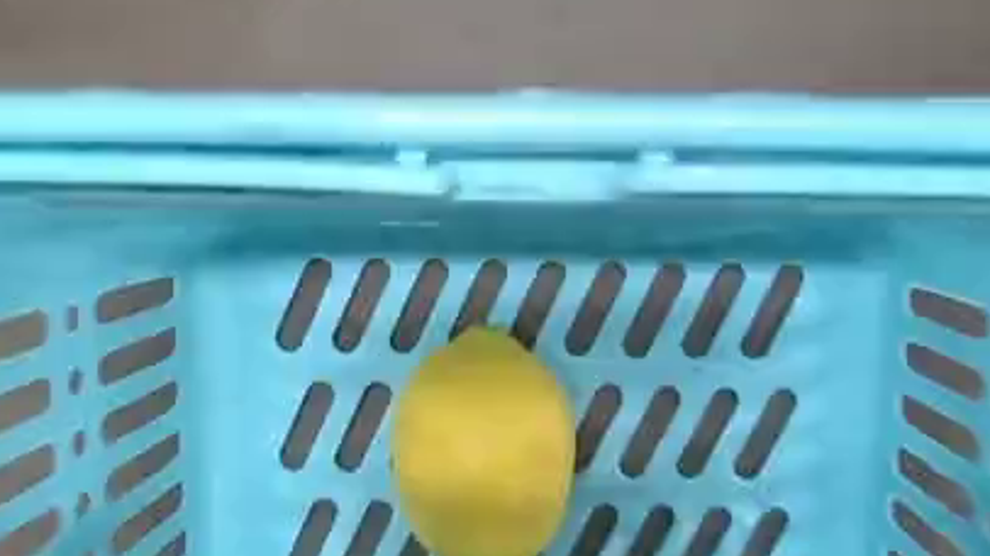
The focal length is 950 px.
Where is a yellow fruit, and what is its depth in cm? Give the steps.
Pixel: (484, 420)
Edge pixels: (396, 479), (572, 428)
Size in pixels = sqrt((572 - 396)**2 + (479 - 428)**2) = 183 px
True size ~ 6.1 cm
Distance from the camera = focal length * true size / size in pixels = 950 * 6.1 / 183 = 31.7 cm
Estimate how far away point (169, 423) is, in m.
0.339
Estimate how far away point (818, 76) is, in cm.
33.7
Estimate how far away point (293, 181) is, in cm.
17.4
